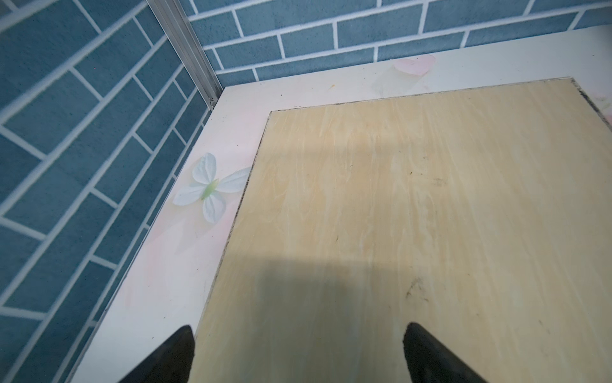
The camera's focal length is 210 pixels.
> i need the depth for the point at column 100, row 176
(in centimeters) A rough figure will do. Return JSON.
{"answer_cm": 26}
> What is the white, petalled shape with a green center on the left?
A printed flower design
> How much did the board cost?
Can't tell from the photo.
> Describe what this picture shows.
A pale wood-grain board lies on a white surface with faint floral decoration, in a corner between blue brick-patterned walls, with two dark gripper tips at the bottom edge.
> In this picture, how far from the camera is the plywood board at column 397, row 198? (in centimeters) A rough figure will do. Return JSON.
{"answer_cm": 18}
